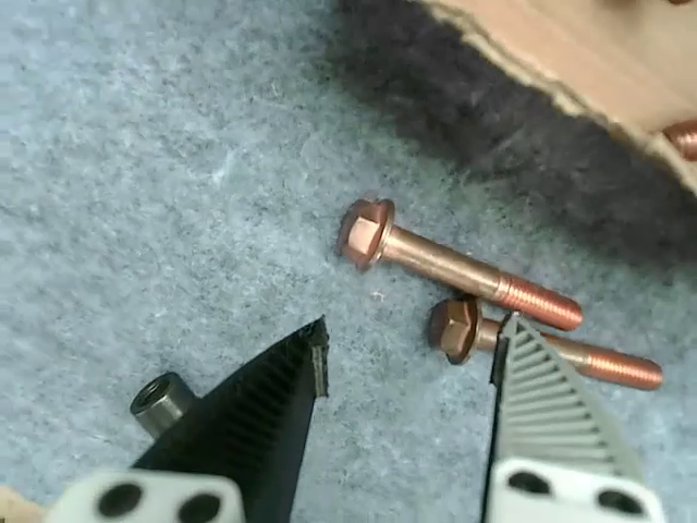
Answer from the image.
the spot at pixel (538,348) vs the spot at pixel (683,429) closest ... The spot at pixel (538,348)
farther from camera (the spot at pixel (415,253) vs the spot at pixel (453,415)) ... The spot at pixel (453,415)
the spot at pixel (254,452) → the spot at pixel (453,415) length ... 9.8 centimeters
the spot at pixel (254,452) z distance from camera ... 8.7 centimeters
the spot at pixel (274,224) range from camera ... 14.1 centimeters
